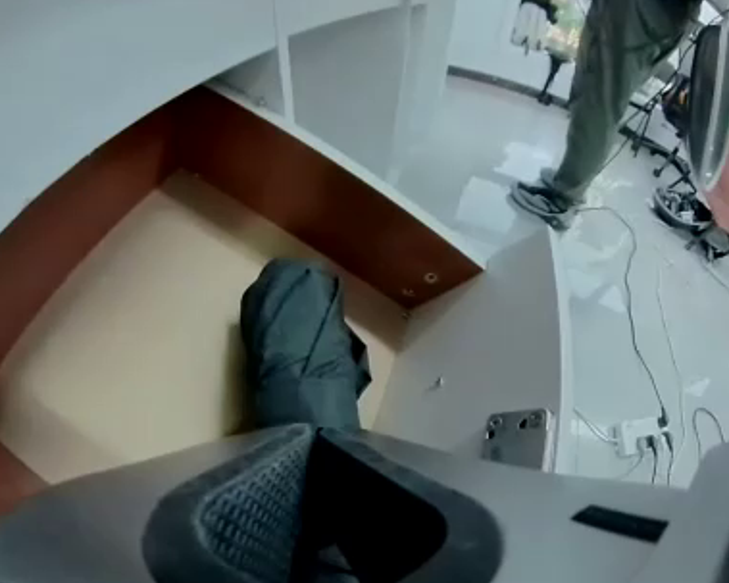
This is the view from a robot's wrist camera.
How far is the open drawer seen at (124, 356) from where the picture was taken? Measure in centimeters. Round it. 16 cm
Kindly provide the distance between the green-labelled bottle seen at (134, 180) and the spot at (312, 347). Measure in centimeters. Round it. no green-labelled bottle visible
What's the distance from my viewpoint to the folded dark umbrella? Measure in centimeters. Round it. 15 cm
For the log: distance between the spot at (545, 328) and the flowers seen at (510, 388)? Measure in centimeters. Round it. not in view
